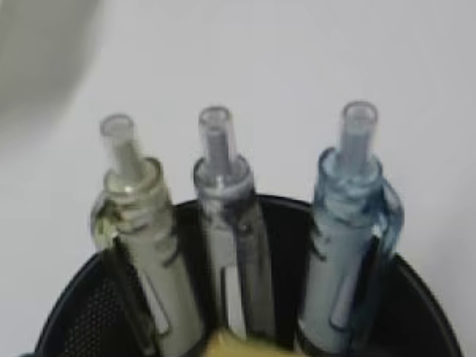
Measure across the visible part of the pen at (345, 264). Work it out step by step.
Real span ≈ 1.3 cm
Endpoints: (308, 260), (384, 269)
Apparent span = √((384 − 308)² + (269 − 260)²) = 77 px
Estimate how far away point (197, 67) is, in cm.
26.4
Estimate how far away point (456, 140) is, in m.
0.242
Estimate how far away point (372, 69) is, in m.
0.254
